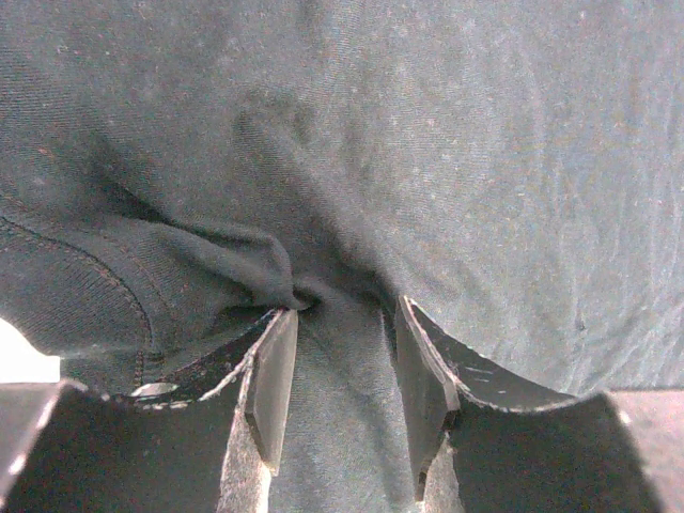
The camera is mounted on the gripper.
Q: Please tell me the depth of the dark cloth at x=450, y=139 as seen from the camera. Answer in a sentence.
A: The camera sees the dark cloth at x=450, y=139 at a depth of 17.0 centimetres.
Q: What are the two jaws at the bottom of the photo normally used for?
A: They are used for gripping and picking up things.
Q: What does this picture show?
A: A gripper's two fingers are at a dark grey piece of fabric, which is wrinkled and bunched up near their tips.
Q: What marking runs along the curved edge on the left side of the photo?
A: A line of stitching runs along it.
